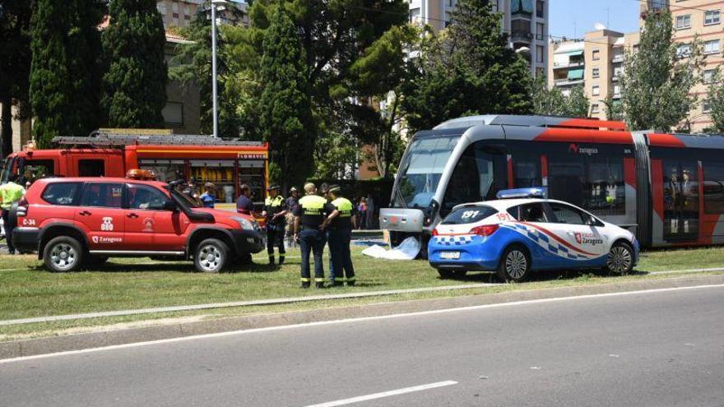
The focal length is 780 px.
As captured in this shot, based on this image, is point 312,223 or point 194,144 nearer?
point 312,223

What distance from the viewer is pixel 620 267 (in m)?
16.0

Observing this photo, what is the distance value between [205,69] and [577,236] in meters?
31.4

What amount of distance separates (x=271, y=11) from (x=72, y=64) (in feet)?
30.5

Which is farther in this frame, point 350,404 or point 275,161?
point 275,161

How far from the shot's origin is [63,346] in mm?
8672

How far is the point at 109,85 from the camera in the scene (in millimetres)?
34250

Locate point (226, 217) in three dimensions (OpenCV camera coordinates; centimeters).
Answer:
(-278, 29, 1595)

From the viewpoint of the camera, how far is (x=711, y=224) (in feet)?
75.5

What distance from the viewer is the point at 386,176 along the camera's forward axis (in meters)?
47.0

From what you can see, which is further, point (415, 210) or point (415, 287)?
point (415, 210)

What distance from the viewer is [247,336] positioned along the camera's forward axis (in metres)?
9.45

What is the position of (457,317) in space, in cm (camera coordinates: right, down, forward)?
(134, 160, 1086)

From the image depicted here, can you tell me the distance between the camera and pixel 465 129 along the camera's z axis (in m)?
19.5

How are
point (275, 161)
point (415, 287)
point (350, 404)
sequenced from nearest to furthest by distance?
1. point (350, 404)
2. point (415, 287)
3. point (275, 161)

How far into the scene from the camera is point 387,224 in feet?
66.1

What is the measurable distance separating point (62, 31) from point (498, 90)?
20.7 m

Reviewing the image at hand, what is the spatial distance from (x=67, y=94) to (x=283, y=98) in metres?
9.18

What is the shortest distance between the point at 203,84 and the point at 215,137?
17.6 m

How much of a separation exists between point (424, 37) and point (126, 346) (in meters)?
40.6

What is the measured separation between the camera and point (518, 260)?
14.8m

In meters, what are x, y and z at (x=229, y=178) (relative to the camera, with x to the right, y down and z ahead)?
(-4.36, -0.84, 25.47)

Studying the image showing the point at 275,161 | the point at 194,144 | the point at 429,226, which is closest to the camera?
the point at 429,226
